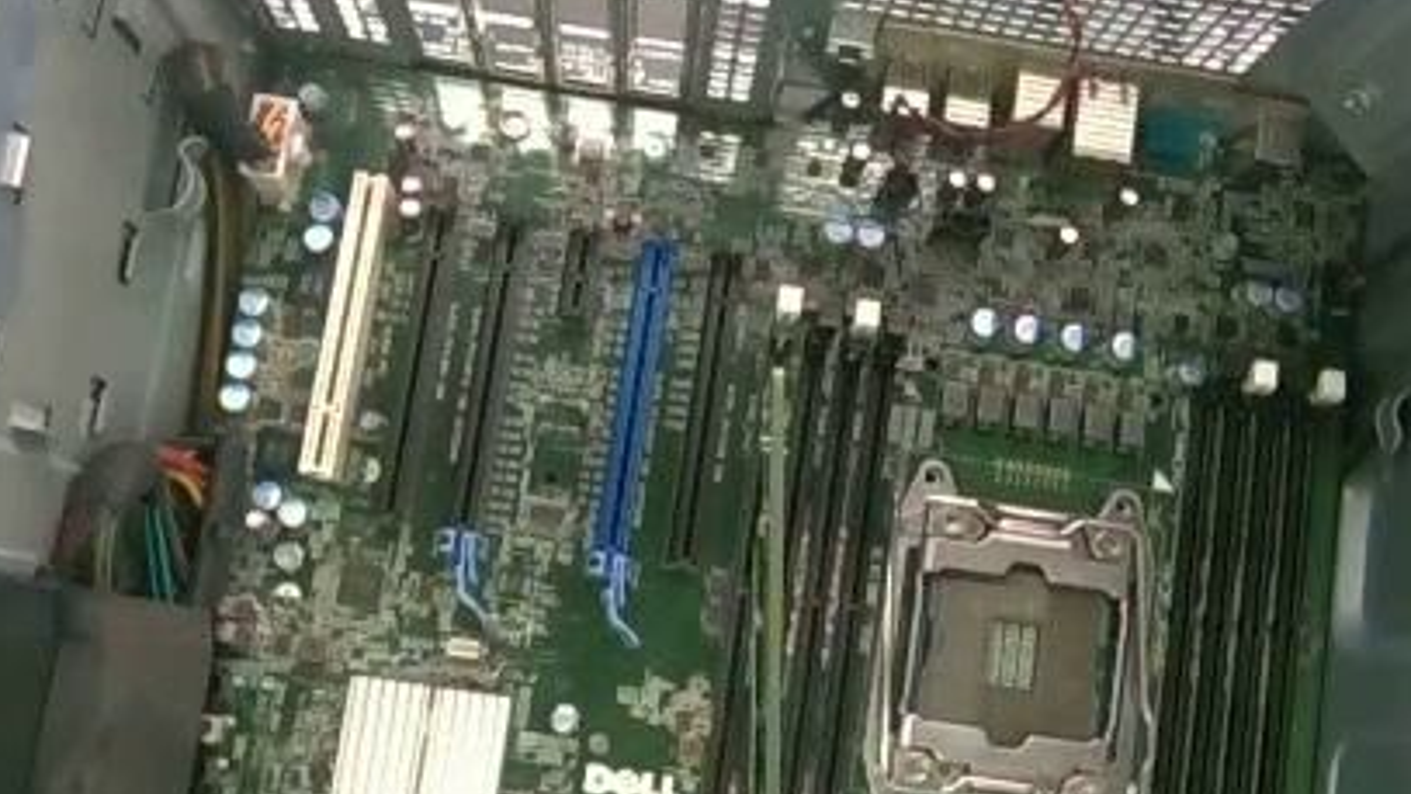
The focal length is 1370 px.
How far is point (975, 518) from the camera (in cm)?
38.7
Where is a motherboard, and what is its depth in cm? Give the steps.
Position in the image: (535, 327)
Endpoints: (244, 542), (1322, 637)
Size in pixels = √((1322 - 244)² + (637 - 542)²) = 1082 px
Real size ≈ 30.7 cm
Distance = focal length · real size / size in pixels = 1370 · 30.7 / 1082 = 38.9 cm
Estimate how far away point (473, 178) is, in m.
0.40
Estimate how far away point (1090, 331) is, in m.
0.40
